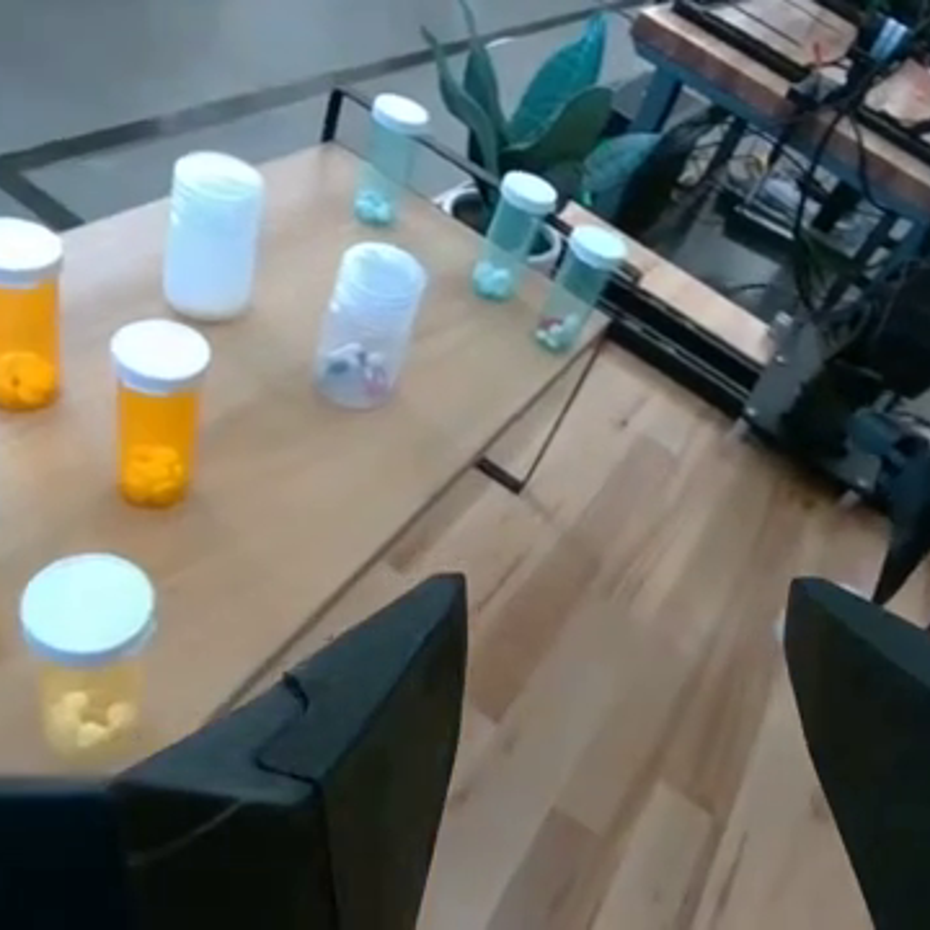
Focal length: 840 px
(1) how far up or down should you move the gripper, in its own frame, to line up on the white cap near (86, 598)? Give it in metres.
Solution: 0.034 metres down
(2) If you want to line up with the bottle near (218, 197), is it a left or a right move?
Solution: left
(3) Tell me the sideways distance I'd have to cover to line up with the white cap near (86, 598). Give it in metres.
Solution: 0.117 metres left
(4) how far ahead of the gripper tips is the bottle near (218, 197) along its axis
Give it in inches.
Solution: 9.4 inches
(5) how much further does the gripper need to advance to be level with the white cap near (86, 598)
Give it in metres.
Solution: 0.067 metres
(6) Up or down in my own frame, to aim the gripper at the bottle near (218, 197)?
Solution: up
